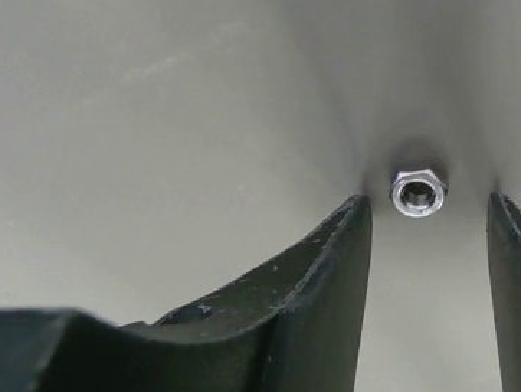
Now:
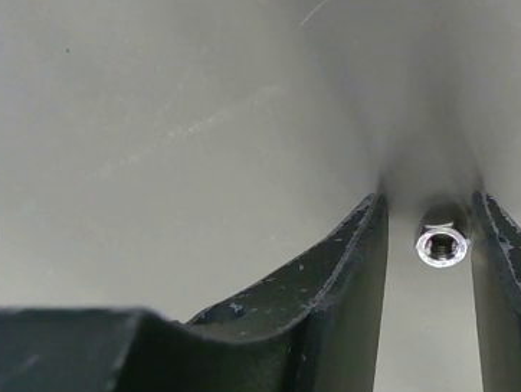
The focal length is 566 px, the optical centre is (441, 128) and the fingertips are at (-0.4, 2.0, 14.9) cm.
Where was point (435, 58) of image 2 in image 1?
out of view
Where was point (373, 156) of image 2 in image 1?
[344, 105]
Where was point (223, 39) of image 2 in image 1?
out of view
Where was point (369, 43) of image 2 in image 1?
out of view
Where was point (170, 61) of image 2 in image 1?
out of view
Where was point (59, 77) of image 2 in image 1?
[1, 13]
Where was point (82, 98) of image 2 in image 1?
[29, 38]
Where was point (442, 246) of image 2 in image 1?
[419, 195]
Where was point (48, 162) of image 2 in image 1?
out of view
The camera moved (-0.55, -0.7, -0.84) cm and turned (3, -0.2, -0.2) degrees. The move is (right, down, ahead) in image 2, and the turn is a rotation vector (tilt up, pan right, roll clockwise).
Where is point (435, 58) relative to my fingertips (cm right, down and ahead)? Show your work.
In image 1: out of view, so can't triangulate
Estimated depth ≈ 13.1 cm
Right of the camera = (x - centre x) * depth / focal length = (435 - 441) * 13.1 / 566 = -0.1 cm
Down from the camera = (y - centre y) * depth / focal length = (58 - 128) * 13.1 / 566 = -1.6 cm
From the fingertips = (right, down, depth) - fingertips = (-0.1, -1.6, 13.1) - (-0.4, 2.0, 14.9) = (0.3, -3.6, -1.8) cm
Would the fingertips close on that exact spot? no
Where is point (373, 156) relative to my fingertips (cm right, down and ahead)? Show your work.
In image 1: (344, 105)
Lens distortion: small
Corrected for the turn = (344, 105) rotated by (-3, 0.2, 0.2) degrees = (346, 134)
Shift in x = 346 - 373 = -27 px
Pixels from centre = 346 - 441 = -95 px
Depth = (focal length * move right - pixels from centre * move ahead) / shift = (566 * (-0.55) - (-95) * (-0.84)) / (-27) = (-311.3 - 79.8) / (-27) = -391.1 / (-27) = 14.5 cm
Right of the camera = (x - centre x) * depth / focal length = (373 - 441) * 14.5 / 566 = -1.7 cm
Down from the camera = (y - centre y) * depth / focal length = (156 - 128) * 14.5 / 566 = 0.7 cm
From the fingertips = (right, down, depth) - fingertips = (-1.7, 0.7, 14.5) - (-0.4, 2.0, 14.9) = (-1.3, -1.3, -0.4) cm
Would the fingertips close on that exact spot? maybe
